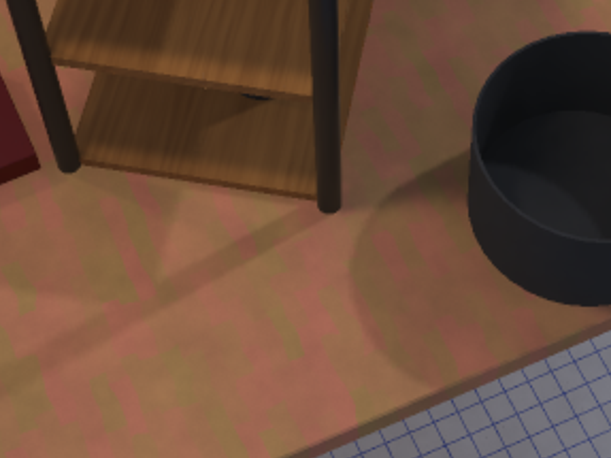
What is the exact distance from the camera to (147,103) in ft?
4.514

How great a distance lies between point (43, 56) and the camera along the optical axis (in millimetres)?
1207

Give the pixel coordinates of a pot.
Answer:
(609, 175)

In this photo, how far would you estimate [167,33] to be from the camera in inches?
48.27

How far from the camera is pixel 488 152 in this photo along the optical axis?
1.349 metres

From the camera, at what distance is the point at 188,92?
1.380 metres

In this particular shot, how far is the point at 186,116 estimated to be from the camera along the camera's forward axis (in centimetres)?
136.8

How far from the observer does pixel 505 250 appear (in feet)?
4.126
